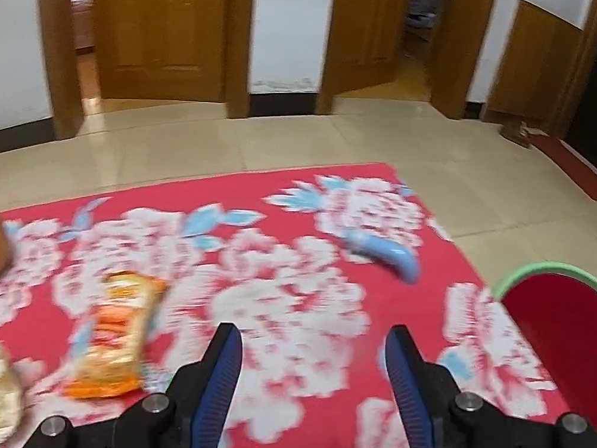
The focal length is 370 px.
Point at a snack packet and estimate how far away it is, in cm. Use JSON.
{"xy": [108, 367], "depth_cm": 19.1}
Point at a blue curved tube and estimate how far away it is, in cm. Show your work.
Location: (400, 256)
Opposite edges: (347, 229), (418, 272)
Size in the image = √((418 - 347)² + (272 - 229)²) = 83 px
Actual size ≈ 7.1 cm
Depth = focal length × actual size / size in the image = 370 × 7.1 / 83 = 31.7 cm
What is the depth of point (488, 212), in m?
1.406
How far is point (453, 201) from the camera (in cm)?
141.8
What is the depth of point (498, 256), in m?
1.203
